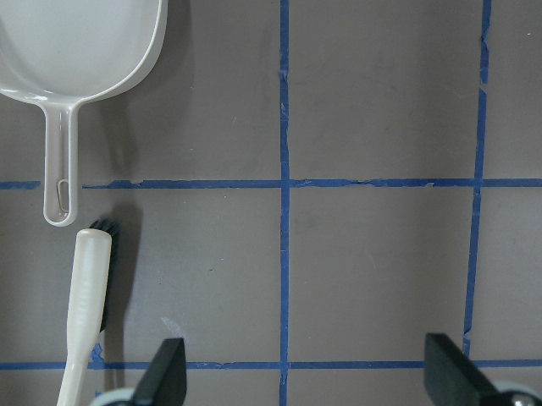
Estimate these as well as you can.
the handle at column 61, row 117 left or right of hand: Left
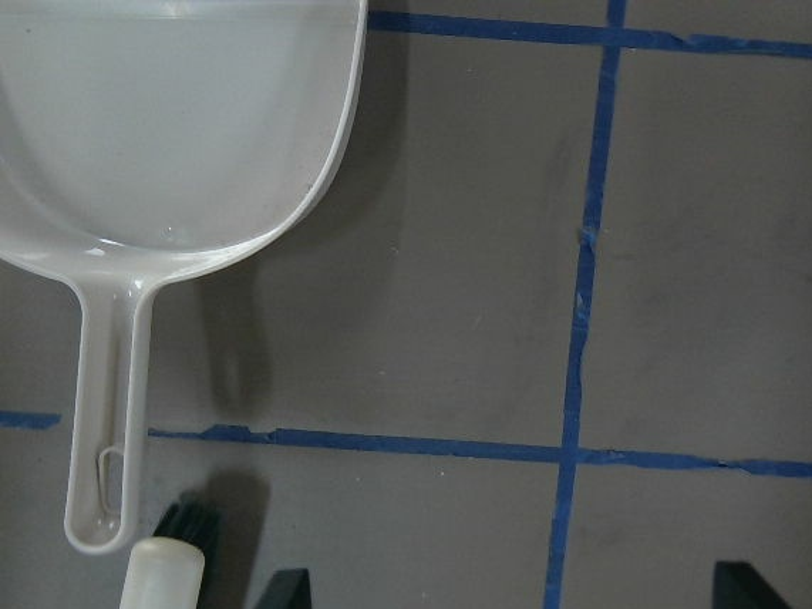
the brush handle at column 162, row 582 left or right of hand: Left
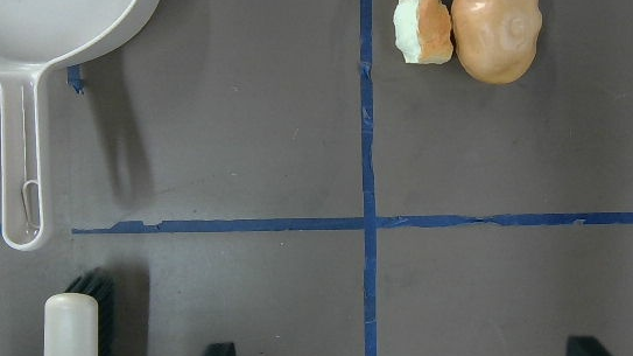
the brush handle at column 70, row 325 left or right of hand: Left
